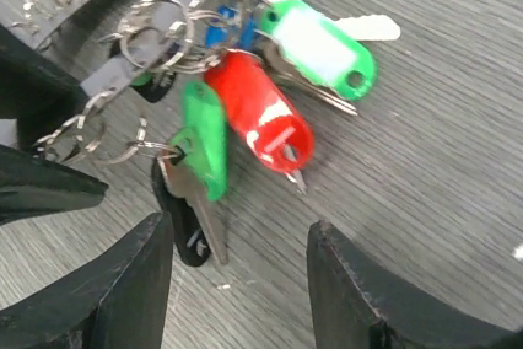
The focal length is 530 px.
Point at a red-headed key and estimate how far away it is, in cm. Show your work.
Pixel: (263, 117)
Edges: (221, 62), (301, 166)
Apparent size = sqrt((301 - 221)^2 + (166 - 62)^2) = 131 px
Real size ≈ 4.3 cm
Distance from the camera = focal length * real size / apparent size = 530 * 4.3 / 131 = 17.4 cm
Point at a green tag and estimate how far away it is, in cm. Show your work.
Pixel: (332, 59)
Edges: (268, 9), (368, 89)
Apparent size = sqrt((368 - 268)^2 + (89 - 9)^2) = 128 px
Real size ≈ 4.4 cm
Distance from the camera = focal length * real size / apparent size = 530 * 4.4 / 128 = 18.2 cm
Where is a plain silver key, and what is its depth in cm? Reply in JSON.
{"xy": [187, 188], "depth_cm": 18.1}
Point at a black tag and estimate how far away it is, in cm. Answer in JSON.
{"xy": [190, 241], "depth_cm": 19.0}
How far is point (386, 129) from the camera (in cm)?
18.7
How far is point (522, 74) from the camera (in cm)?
17.2
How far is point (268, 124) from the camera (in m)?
0.167
